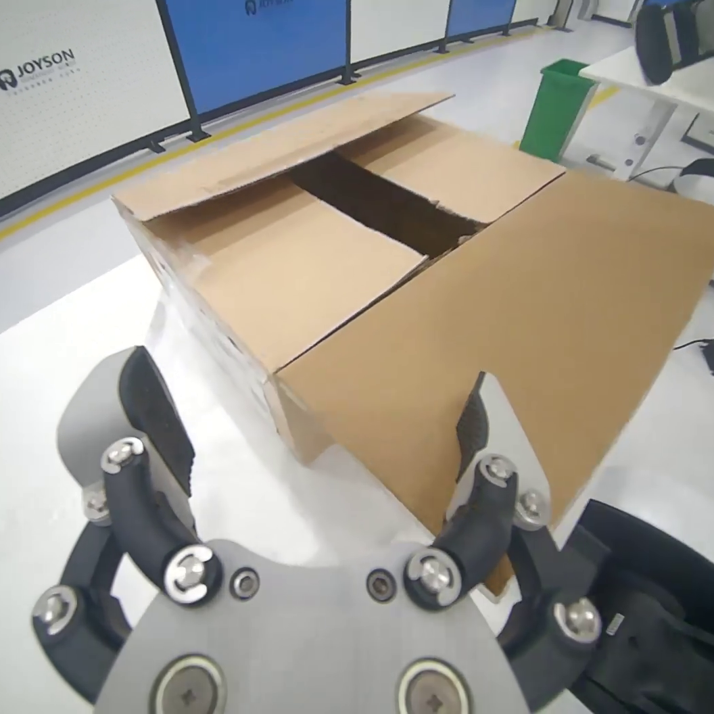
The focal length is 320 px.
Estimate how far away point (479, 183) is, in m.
0.249
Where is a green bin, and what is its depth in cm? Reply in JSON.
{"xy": [554, 101], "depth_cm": 143.2}
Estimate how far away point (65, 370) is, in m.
0.370
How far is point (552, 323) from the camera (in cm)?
16.2
